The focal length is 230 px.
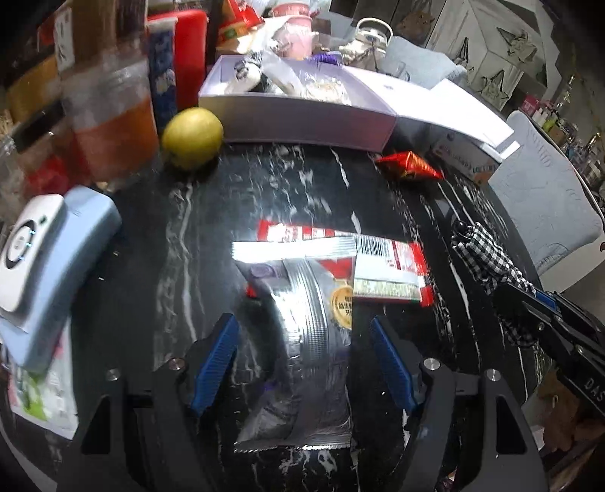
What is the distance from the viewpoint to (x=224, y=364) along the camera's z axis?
0.294ft

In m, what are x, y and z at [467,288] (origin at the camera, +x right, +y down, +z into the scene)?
(0.164, 0.032, 0.185)

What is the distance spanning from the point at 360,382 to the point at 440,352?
0.074m

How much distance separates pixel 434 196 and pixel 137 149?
1.068 feet

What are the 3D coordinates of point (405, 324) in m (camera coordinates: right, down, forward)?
(0.077, 0.051, 0.155)

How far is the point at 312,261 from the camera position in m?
0.115

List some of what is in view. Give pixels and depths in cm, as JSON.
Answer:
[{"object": "black marble table", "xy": [235, 211], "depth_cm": 17.6}, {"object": "silver snack packet", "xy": [303, 341], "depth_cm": 9.0}, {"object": "yellow lemon", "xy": [193, 137], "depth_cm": 15.6}]

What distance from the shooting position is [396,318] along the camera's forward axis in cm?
15.7

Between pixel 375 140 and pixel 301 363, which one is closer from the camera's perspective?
pixel 301 363

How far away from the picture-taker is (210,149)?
17.2 cm

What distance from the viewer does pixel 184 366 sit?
0.227 ft

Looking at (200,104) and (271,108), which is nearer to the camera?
(200,104)

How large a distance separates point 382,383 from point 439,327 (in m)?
0.071

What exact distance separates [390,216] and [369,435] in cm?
18.7

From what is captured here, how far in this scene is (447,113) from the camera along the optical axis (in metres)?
0.276

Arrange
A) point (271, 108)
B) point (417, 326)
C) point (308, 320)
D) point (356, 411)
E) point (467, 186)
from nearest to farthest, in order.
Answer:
point (308, 320) → point (356, 411) → point (417, 326) → point (271, 108) → point (467, 186)

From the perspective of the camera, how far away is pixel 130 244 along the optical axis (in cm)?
14.2

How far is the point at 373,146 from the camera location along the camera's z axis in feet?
0.857
